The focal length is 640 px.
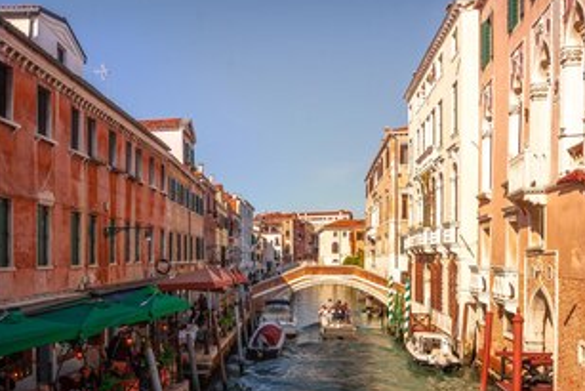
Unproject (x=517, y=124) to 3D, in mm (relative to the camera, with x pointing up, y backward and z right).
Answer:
(1925, -19009, 6338)

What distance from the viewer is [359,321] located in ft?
146

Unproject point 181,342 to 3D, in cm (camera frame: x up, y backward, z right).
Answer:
(-467, -1968, -352)

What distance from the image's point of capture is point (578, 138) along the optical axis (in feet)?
46.5

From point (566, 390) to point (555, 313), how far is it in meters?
1.74

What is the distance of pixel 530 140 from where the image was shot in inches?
665

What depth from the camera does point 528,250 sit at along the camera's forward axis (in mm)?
17151

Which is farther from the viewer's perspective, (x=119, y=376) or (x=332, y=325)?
(x=332, y=325)

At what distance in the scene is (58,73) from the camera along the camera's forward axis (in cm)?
1495

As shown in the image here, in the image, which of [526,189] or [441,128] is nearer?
[526,189]

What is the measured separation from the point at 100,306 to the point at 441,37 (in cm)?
2218

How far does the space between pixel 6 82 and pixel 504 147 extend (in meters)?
14.6

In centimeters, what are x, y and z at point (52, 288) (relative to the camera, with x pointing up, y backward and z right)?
(-218, -1439, -562)

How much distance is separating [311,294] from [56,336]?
2609 inches

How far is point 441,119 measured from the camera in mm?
30117

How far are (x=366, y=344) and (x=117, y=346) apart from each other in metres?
17.8

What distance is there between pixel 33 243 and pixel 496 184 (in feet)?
48.0

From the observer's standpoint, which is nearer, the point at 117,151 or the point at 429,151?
the point at 117,151

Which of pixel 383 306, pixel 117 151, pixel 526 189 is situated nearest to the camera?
pixel 526 189

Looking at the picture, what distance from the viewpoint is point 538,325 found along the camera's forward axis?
17118 millimetres

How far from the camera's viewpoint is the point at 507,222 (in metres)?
19.8

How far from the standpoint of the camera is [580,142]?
1400 centimetres

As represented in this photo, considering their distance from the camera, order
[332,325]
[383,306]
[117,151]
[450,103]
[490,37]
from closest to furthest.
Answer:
[117,151] < [490,37] < [450,103] < [332,325] < [383,306]
